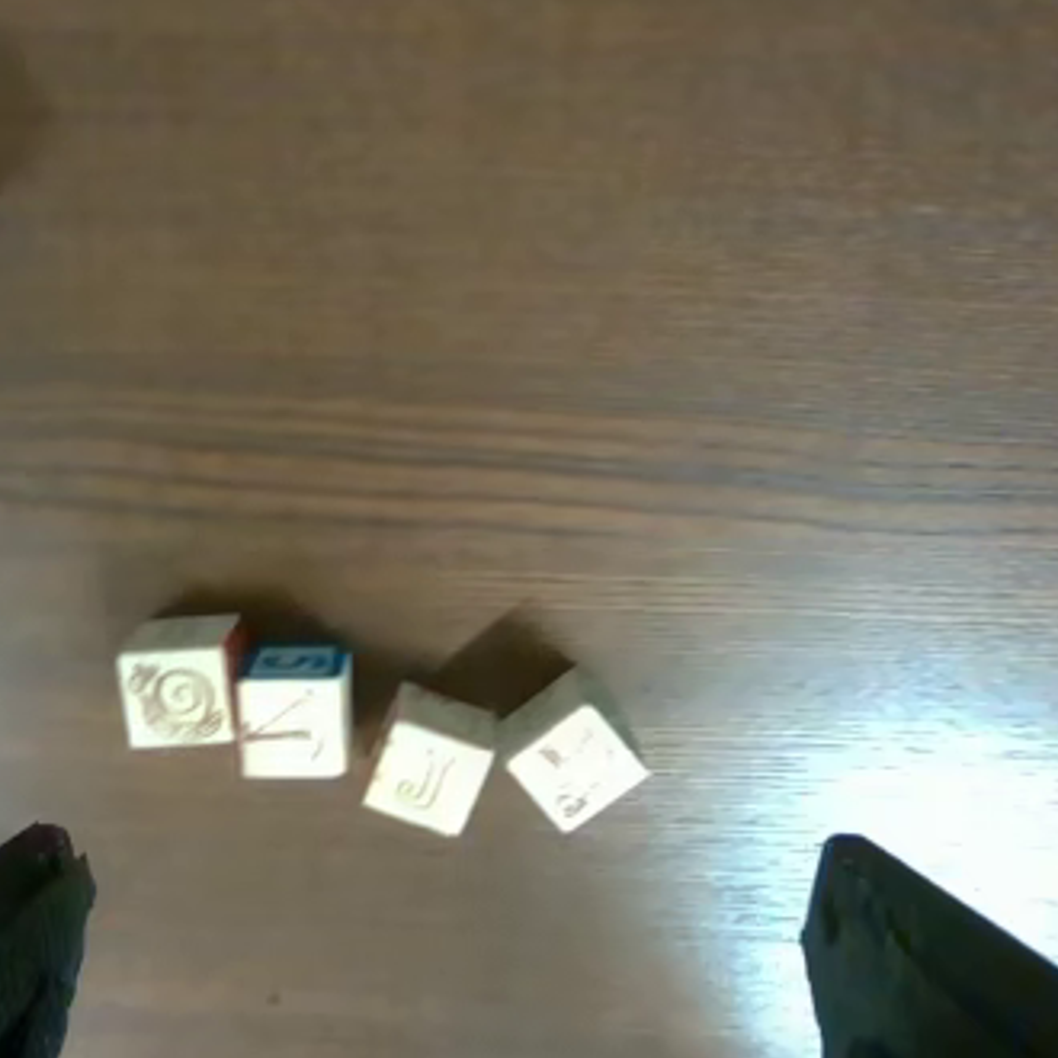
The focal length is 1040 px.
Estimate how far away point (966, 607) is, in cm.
31.8
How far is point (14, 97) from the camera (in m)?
0.291
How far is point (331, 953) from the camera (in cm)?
34.7
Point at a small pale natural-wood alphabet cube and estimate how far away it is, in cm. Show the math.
Location: (437, 748)
Edges: (413, 821), (452, 702)
Apparent span = sqrt((452 - 413)^2 + (821 - 702)^2) = 125 px
Actual span ≈ 3.6 cm
Distance = focal length * actual span / apparent span = 1040 * 3.6 / 125 = 30.0 cm
